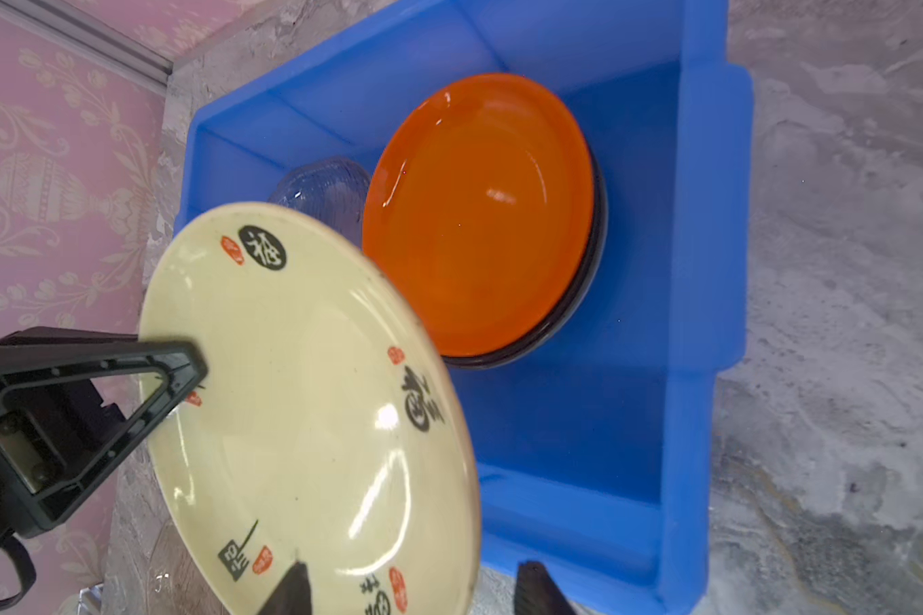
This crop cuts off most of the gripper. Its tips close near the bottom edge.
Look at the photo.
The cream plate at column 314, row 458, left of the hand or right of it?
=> left
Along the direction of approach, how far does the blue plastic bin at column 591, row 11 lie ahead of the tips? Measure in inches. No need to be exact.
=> roughly 8in
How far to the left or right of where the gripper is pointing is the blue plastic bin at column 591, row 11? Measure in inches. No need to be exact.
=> right 3in
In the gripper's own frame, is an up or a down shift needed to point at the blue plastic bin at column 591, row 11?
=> up
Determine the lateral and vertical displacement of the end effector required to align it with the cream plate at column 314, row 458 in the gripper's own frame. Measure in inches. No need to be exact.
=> left 1in, then down 1in
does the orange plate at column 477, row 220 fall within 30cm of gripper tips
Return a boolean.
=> true
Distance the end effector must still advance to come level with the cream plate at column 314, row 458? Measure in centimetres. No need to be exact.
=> roughly 7cm
